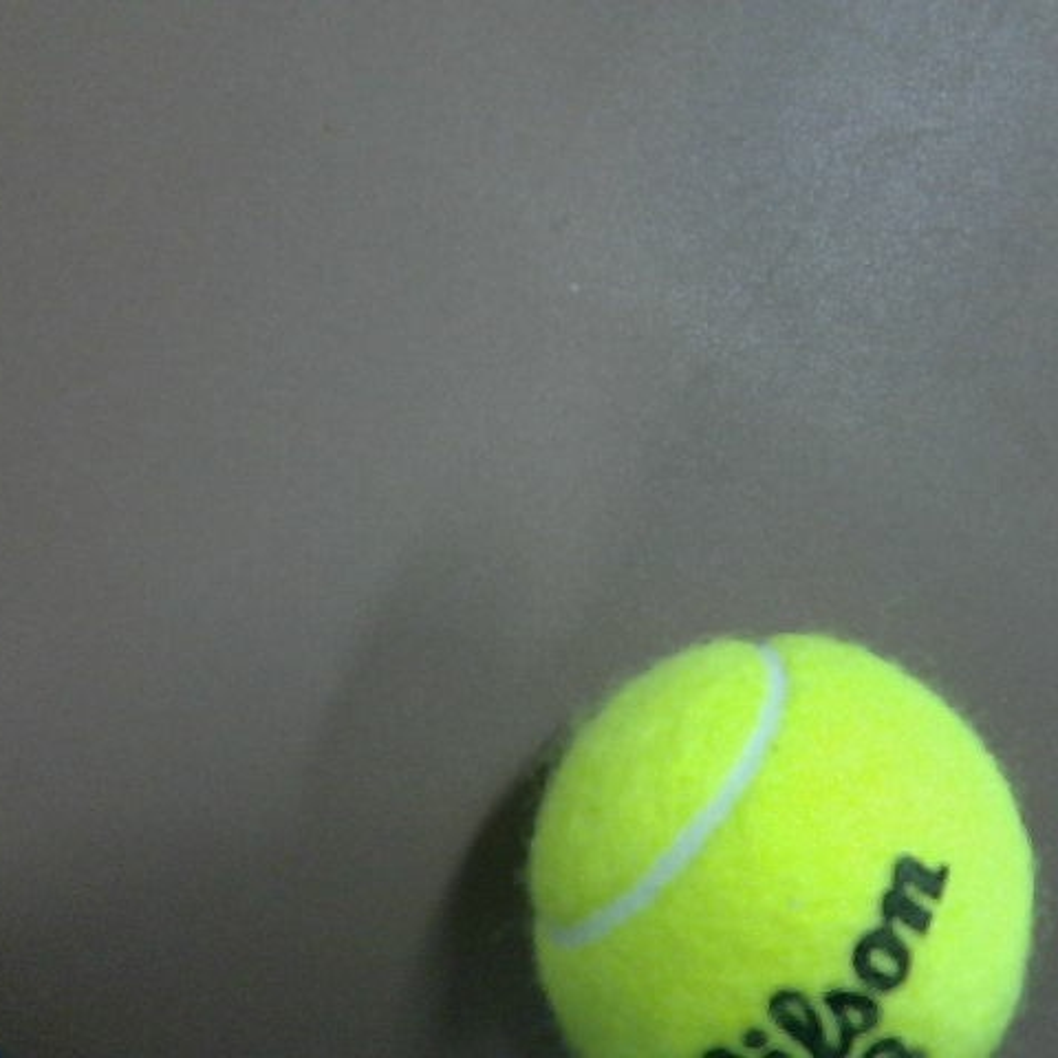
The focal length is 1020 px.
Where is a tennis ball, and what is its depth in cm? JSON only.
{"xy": [783, 865], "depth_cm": 11.5}
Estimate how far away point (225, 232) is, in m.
0.170
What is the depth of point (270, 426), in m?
0.170
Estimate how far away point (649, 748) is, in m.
0.128
